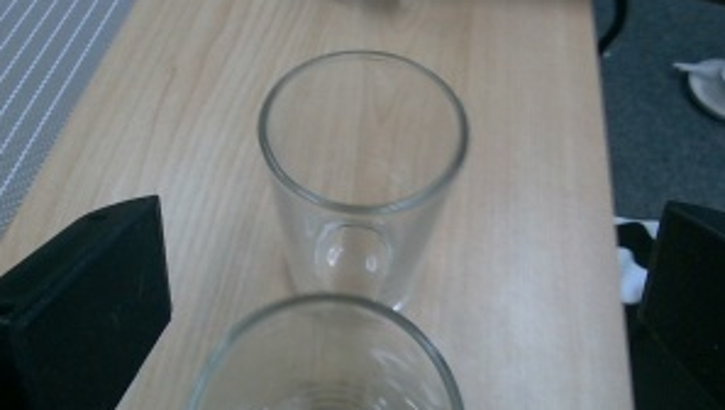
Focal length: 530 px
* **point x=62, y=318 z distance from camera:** 2.6 inches
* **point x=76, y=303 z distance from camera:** 2.7 inches
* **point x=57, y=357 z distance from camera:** 2.5 inches
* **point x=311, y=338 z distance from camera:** 5.6 inches
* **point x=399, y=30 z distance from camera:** 13.5 inches
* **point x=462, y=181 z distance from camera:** 11.2 inches
